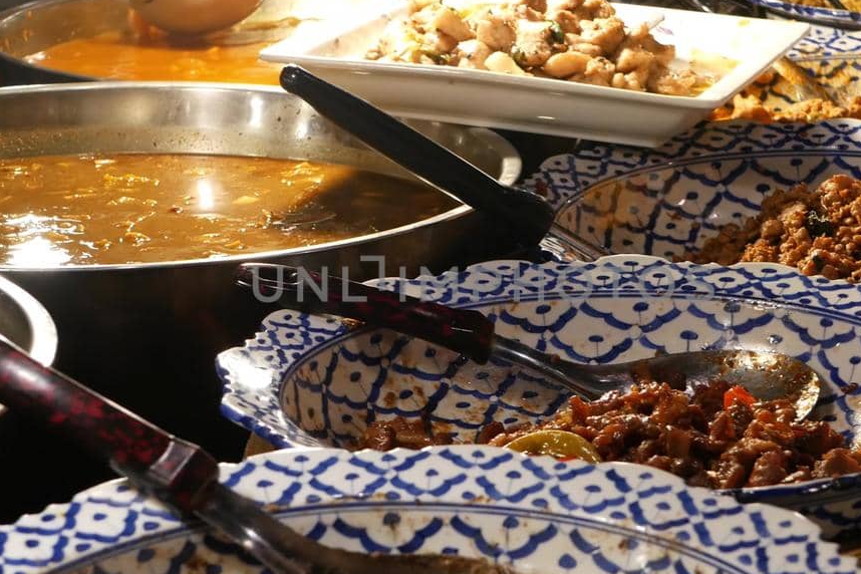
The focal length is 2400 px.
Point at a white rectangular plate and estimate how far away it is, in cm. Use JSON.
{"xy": [541, 93], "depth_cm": 125.2}
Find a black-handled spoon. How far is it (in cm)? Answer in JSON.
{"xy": [520, 355], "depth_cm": 104.7}
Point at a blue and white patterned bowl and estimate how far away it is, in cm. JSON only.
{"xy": [642, 315], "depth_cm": 109.2}
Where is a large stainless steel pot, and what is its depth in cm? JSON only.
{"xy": [110, 17], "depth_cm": 165.9}
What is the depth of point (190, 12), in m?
1.621
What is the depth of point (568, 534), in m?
0.861
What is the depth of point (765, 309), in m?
1.081
